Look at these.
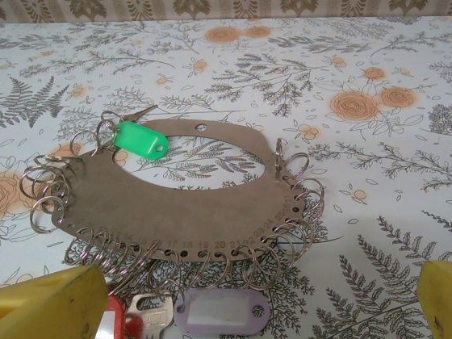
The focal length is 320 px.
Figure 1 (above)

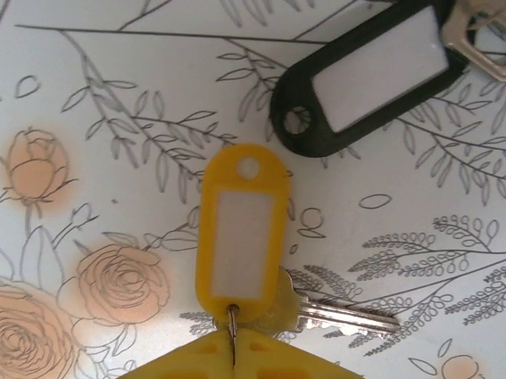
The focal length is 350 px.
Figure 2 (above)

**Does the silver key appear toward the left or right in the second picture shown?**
right

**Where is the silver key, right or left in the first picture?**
left

